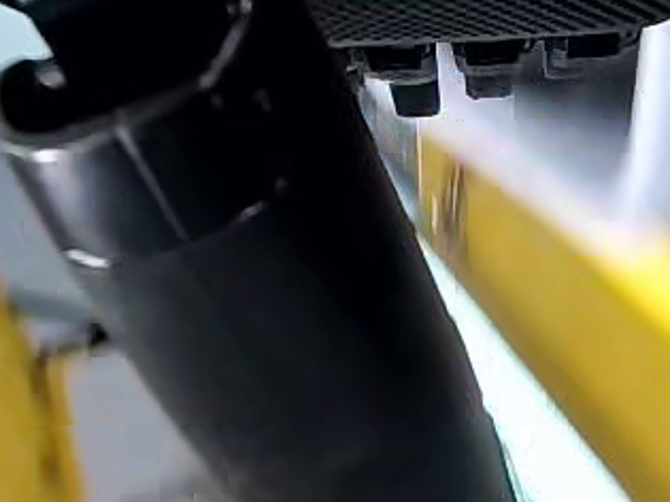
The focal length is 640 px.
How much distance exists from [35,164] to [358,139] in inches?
1.12

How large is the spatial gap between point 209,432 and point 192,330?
1.5 cm

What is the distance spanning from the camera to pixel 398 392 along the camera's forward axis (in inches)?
2.90

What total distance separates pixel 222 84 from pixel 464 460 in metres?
0.057

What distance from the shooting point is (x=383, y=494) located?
0.262 feet

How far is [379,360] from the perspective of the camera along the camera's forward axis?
0.233 feet

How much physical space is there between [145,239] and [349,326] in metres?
0.022

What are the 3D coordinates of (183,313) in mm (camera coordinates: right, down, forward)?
(-14, 6, 64)

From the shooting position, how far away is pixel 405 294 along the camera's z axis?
0.071 metres

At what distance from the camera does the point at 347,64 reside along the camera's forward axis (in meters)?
0.112

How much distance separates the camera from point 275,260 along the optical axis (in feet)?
0.203

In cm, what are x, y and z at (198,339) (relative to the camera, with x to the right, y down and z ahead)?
(-1.3, 0.9, 6.5)

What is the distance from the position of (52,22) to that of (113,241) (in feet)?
0.060

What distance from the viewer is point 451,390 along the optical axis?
79 mm

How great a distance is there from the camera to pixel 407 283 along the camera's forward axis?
0.072 meters

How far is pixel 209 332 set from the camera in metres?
0.065

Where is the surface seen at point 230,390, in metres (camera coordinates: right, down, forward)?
(-0.011, 0.015, 0.069)
